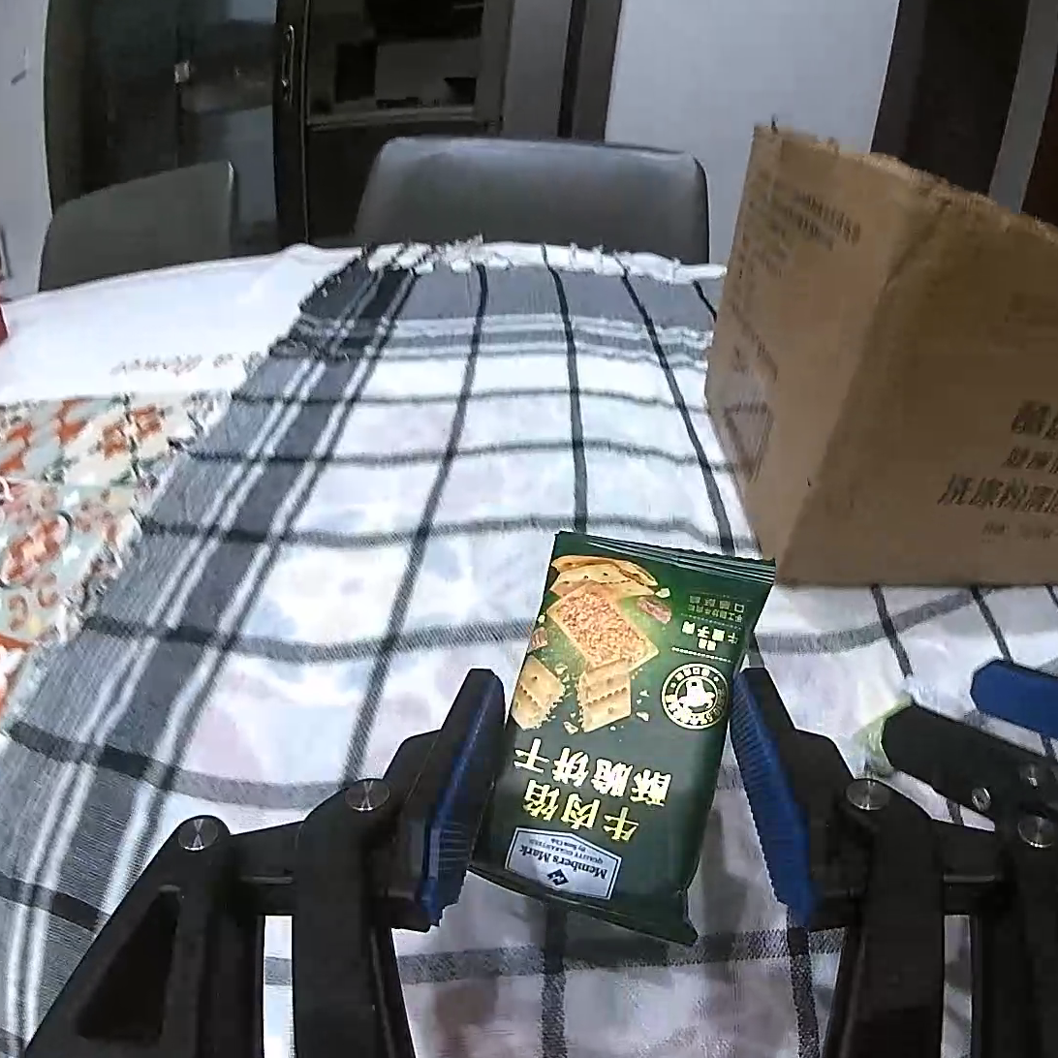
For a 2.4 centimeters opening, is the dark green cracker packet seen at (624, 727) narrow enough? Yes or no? no
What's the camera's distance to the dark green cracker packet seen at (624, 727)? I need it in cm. about 11.3 centimeters
